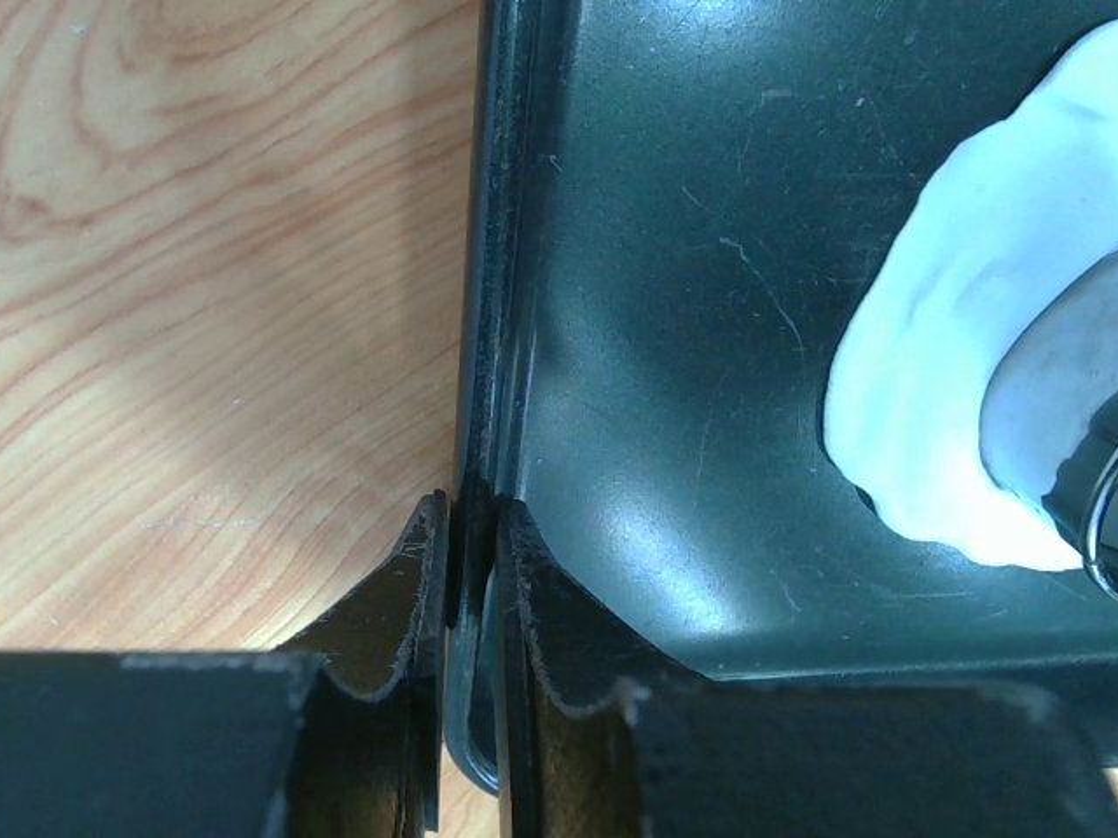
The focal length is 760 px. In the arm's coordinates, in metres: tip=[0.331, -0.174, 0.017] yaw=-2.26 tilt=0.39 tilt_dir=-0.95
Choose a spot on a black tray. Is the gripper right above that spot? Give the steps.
Black tray: at (717, 135)
Where the gripper would land: (471, 491)
Offset right in the image ≈ 0.041 m
Offset up in the image ≈ 0.070 m
Image right, in the arm's axes = (cos(yaw), sin(yaw)) = (cos(-2.26), sin(-2.26)) = (-0.636, -0.772)
Image up, in the arm's axes = (-sin(yaw), cos(yaw)) = (0.772, -0.636)
Move = offset right × image right + offset up × image up = 0.041 × (-0.636, -0.772) + 0.070 × (0.772, -0.636) = (0.028, -0.076) m
New position = tip + move = (0.331, -0.174) + (0.028, -0.076) = (0.359, -0.250) m
Distance to move = √(0.028² + (-0.076)²) = 0.081 m
Lined up (within 0.02 m)? 0.081 ≥ 0.02, so no
